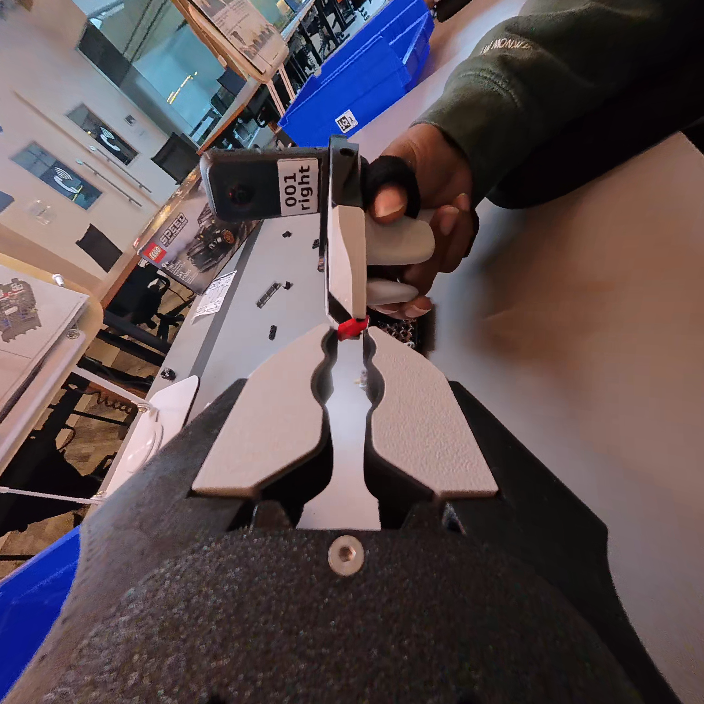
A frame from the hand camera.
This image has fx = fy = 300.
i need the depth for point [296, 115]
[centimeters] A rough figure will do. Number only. 61
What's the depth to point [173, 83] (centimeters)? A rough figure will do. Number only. 479
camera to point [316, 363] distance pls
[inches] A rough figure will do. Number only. 4
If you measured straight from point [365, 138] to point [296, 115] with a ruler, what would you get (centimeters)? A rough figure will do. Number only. 18
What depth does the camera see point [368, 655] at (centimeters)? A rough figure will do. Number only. 4
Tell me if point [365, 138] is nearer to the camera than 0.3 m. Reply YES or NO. NO
